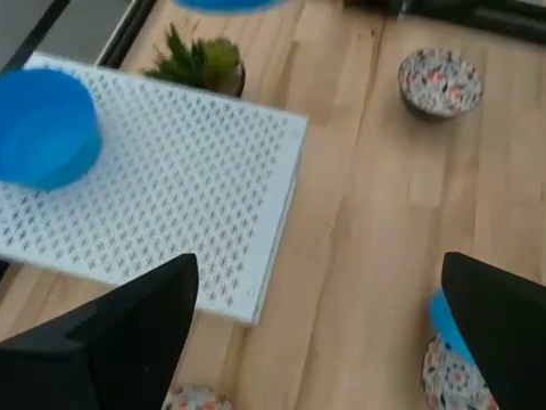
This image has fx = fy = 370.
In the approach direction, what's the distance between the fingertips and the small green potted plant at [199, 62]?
Approx. 15.8 inches.

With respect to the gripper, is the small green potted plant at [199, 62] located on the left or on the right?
It's left for the small green potted plant at [199, 62].

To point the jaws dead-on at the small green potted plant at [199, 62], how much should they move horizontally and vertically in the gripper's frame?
The alignment correction needed for the small green potted plant at [199, 62] in the tool frame is 5.0 inches left and 2.8 inches up.

